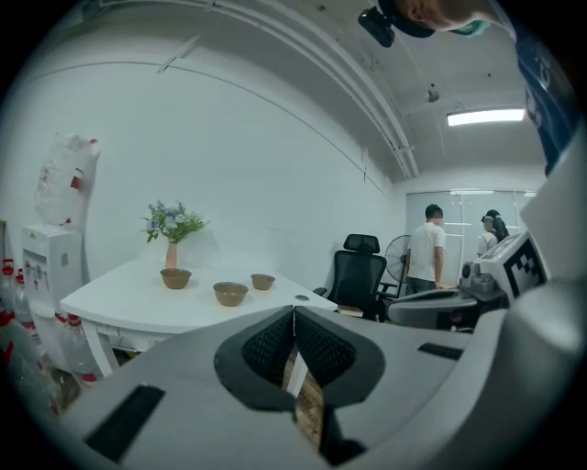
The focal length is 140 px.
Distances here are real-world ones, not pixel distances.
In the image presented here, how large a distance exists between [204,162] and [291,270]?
3.311ft

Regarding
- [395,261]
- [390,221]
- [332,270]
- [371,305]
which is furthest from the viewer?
[390,221]

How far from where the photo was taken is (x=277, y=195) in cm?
103.0

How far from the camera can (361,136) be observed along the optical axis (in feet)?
5.896

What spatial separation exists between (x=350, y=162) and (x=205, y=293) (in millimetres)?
1954

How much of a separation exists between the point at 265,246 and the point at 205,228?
0.422 meters

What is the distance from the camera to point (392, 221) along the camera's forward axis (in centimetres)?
244.4

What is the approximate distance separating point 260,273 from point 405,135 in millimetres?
2620

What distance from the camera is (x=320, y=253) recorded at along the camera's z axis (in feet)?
4.306

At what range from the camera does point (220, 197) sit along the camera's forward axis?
803 millimetres

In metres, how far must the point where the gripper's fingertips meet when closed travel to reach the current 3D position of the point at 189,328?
0.323

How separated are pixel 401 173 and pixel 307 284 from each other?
306.6 centimetres

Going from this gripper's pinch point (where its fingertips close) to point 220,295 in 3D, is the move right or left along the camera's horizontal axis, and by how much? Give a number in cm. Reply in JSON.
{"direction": "left", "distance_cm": 22.5}

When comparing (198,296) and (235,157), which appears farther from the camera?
(235,157)

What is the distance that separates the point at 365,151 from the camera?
1807 mm

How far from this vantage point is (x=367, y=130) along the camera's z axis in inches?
75.94

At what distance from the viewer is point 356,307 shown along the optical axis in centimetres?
116.9

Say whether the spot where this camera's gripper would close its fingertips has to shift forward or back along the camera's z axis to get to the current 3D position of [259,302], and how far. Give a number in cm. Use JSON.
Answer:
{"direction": "forward", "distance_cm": 35.7}

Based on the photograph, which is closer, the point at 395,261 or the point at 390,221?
the point at 395,261

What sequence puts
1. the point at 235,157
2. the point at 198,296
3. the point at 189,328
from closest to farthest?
the point at 189,328 → the point at 198,296 → the point at 235,157

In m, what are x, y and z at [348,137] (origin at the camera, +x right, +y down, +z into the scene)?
(0.772, -1.358, 1.578)

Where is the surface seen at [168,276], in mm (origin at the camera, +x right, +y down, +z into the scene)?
(-472, 154, 411)

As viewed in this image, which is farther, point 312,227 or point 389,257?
point 389,257

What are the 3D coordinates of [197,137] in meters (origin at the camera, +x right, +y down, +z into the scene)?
(-0.613, -0.643, 0.676)

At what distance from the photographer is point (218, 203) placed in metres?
0.799

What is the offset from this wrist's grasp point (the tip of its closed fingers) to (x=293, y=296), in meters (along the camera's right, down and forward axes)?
(-0.006, 0.211, 0.464)

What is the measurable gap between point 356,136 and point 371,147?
1.718ft
